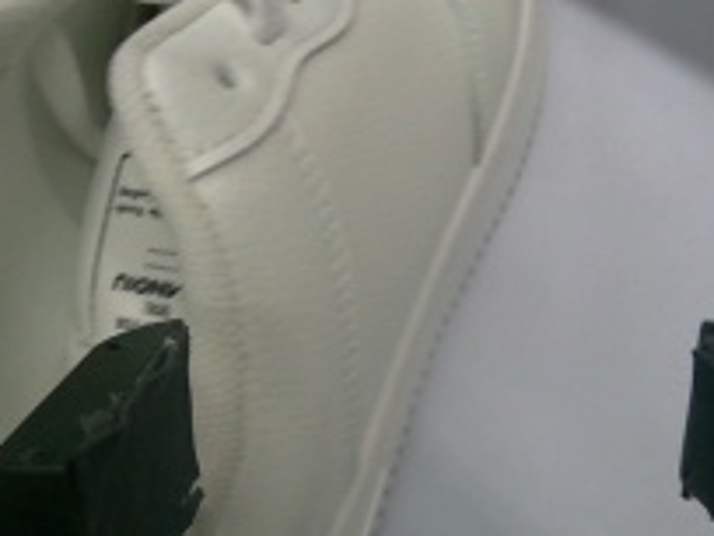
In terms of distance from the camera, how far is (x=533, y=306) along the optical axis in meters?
0.196

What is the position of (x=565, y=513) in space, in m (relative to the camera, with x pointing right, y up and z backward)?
(0.049, -0.057, -0.173)

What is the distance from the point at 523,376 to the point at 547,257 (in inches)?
1.32

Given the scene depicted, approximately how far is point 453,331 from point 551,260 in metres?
0.032

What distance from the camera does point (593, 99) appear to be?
0.721 ft

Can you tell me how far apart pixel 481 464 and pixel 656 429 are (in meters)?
0.042

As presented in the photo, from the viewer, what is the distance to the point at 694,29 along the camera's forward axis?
8.77 inches

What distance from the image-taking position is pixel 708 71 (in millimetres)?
216

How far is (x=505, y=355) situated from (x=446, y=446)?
2.8 centimetres

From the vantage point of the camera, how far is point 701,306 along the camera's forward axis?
0.613ft

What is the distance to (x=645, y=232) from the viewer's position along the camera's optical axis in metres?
0.198

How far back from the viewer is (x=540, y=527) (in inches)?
6.79

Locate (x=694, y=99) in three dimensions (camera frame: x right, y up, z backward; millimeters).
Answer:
(94, 46, -213)

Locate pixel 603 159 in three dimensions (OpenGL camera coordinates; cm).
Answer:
(6.8, 3.0, -21.0)

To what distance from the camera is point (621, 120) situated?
0.704ft

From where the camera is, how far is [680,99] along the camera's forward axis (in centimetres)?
21.4

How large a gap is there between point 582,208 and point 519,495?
7.9 centimetres
